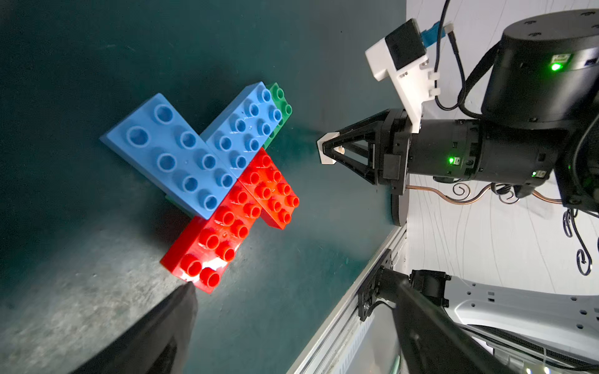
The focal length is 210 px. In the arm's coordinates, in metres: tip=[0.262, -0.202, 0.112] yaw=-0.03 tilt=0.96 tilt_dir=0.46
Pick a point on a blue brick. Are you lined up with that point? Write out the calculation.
Blue brick: pixel (152, 138)
Going straight down, the gripper lands at: (219, 261)
Offset right in the picture ≈ -0.035 m
Offset up in the picture ≈ 0.070 m
Picture right, in the arm's axes = (cos(yaw), sin(yaw)) = (cos(-0.03), sin(-0.03)) = (1.000, -0.030)
Picture up, in the arm's axes = (-sin(yaw), cos(yaw)) = (0.030, 1.000)
Move = offset right * picture right + offset up * picture up = -0.035 * (1.000, -0.030) + 0.070 * (0.030, 1.000) = (-0.033, 0.071) m
Target = tip + move = (0.262, -0.202) + (-0.033, 0.071) = (0.229, -0.131) m
Distance to move = sqrt((-0.033)^2 + 0.071^2) = 0.078 m
Lined up (within 0.02 m)? 0.078 >= 0.02, so no
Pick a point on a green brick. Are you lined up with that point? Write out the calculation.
Green brick: pixel (277, 88)
Going straight down, the gripper lands at: (219, 261)
Offset right in the picture ≈ 0.061 m
Offset up in the picture ≈ 0.119 m
Picture right, in the arm's axes = (cos(yaw), sin(yaw)) = (cos(-0.03), sin(-0.03)) = (1.000, -0.030)
Picture up, in the arm's axes = (-sin(yaw), cos(yaw)) = (0.030, 1.000)
Move = offset right * picture right + offset up * picture up = 0.061 * (1.000, -0.030) + 0.119 * (0.030, 1.000) = (0.065, 0.117) m
Target = tip + move = (0.262, -0.202) + (0.065, 0.117) = (0.327, -0.085) m
Distance to move = sqrt(0.065^2 + 0.117^2) = 0.134 m
Lined up (within 0.02 m)? 0.134 >= 0.02, so no
